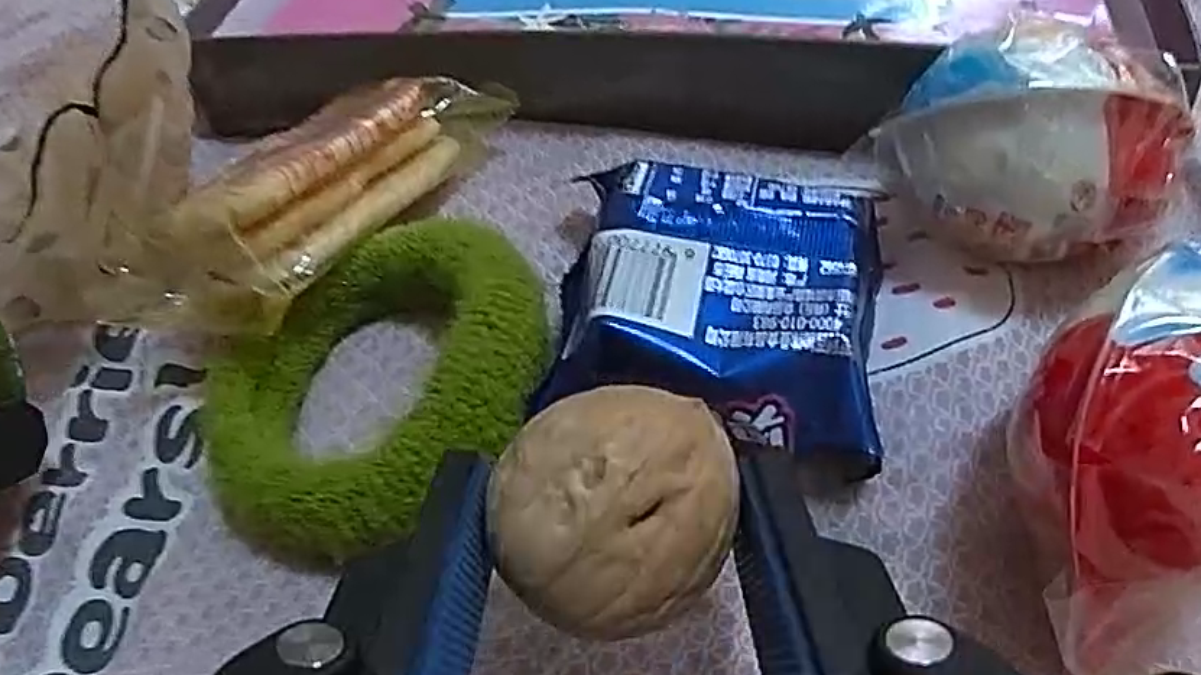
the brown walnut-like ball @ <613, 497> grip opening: 3.0 centimeters
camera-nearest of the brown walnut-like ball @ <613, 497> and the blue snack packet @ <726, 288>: the brown walnut-like ball
